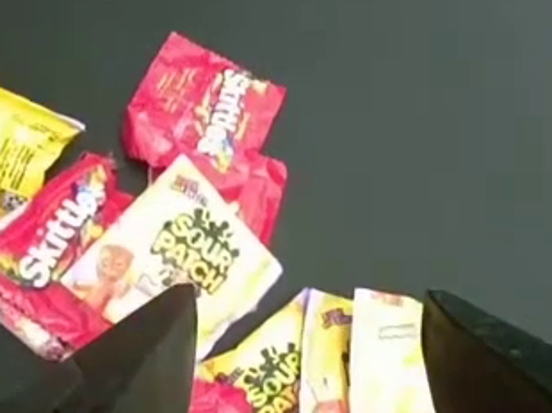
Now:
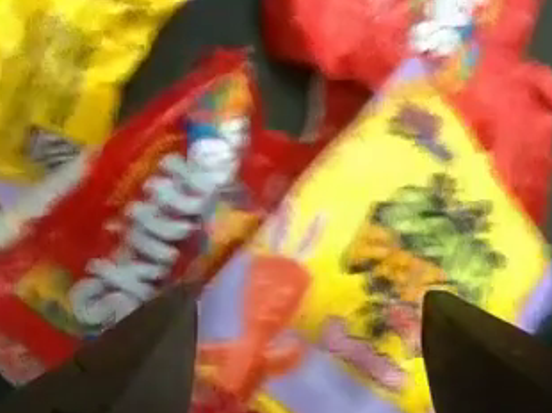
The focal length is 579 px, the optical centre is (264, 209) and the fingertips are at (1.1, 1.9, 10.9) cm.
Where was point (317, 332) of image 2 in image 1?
[137, 281]
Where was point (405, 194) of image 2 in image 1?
[181, 218]
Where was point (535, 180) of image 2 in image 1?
[267, 216]
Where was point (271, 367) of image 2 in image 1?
[114, 296]
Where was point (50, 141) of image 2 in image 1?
[10, 197]
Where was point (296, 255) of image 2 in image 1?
[125, 245]
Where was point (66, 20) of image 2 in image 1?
[21, 141]
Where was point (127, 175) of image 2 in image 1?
[47, 209]
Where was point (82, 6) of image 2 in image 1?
[28, 135]
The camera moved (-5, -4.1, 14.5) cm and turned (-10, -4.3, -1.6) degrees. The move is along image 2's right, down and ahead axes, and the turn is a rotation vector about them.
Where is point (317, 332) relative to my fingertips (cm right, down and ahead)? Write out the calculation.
Match in image 1: (137, 281)
Lens distortion: small
Without the rotation = (137, 281) rotated by (10, 4.3, 1.6) degrees = (182, 176)
Parallax in y = 176 - 332 = -156 px
Pixels from centre = 176 - 209 = -33 px
Depth = (focal length · move down - pixels from centre · move ahead) / parallax = (579 · (-4.1) - (-33) · 14.5) / (-156) = (-2373.9 - (-478.5)) / (-156) = -1895.4 / (-156) = 12.2 cm
Right of the camera = (x - centre x) · depth / focal length = (317 - 264) · 12.2 / 579 = 1.1 cm
Down from the camera = (y - centre y) · depth / focal length = (332 - 209) · 12.2 / 579 = 2.6 cm
Offset = (right, down, depth) - fingertips = (1.1, 2.6, 12.2) - (1.1, 1.9, 10.9) = (0.0, 0.7, 1.3) cm
Would closing now pinch that exact spot? maybe
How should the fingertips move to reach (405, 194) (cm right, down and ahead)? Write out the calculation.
Match in image 1: (181, 218)
Lens distortion: small
Without the rotation = (181, 218) rotated by (10, 4.3, 1.6) degrees = (225, 115)
Parallax in x = 225 - 405 = -180 px
Pixels from centre = 225 - 264 = -39 px
Depth = (focal length · move right - pixels from centre · move ahead) / parallax = (579 · (-5) - (-39) · 14.5) / (-180) = (-2895 - (-565.5)) / (-180) = -2329.5 / (-180) = 12.9 cm
Right of the camera = (x - centre x) · depth / focal length = (405 - 264) · 12.9 / 579 = 3.1 cm
Down from the camera = (y - centre y) · depth / focal length = (194 - 209) · 12.9 / 579 = -0.3 cm
Offset = (right, down, depth) - fingertips = (3.1, -0.3, 12.9) - (1.1, 1.9, 10.9) = (2.0, -2.2, 2.0) cm
Would closing now pinch that exact spot? no
